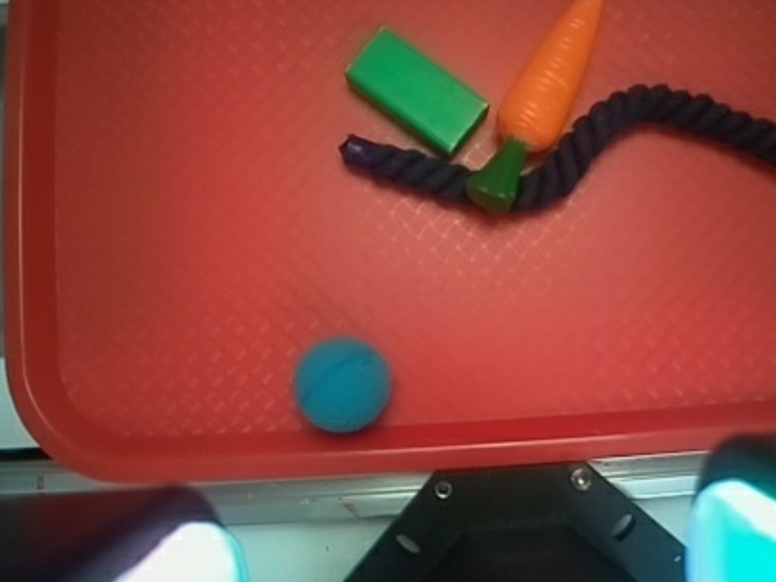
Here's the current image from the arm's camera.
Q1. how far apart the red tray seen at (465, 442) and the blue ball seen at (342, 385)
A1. Roughly 2.4 inches.

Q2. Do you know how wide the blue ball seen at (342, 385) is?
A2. It measures about 1.6 inches.

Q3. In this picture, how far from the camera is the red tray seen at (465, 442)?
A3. The depth is 10.8 inches.

